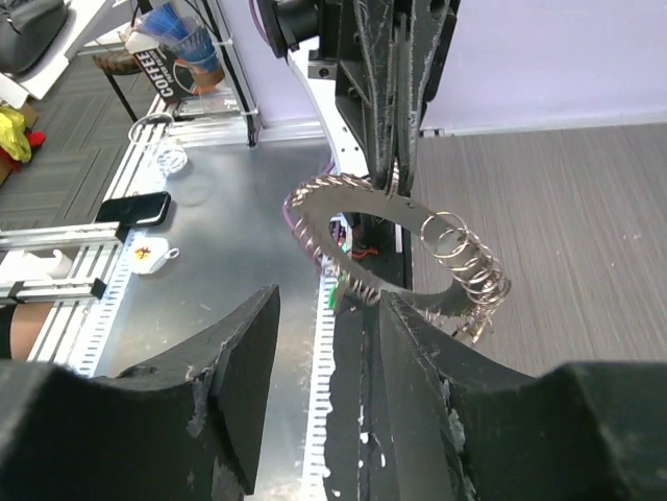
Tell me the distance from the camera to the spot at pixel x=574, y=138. 72.3 cm
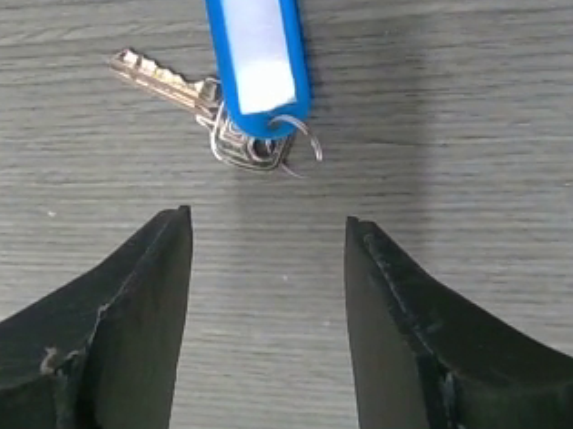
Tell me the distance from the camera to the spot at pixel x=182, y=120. 18.7 cm
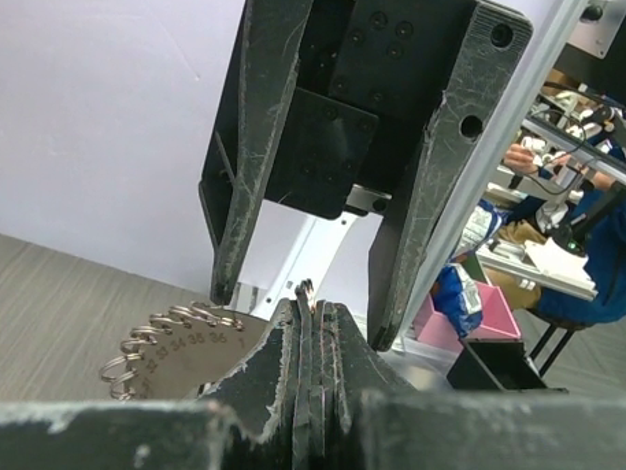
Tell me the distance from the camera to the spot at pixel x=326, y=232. 54.6 cm
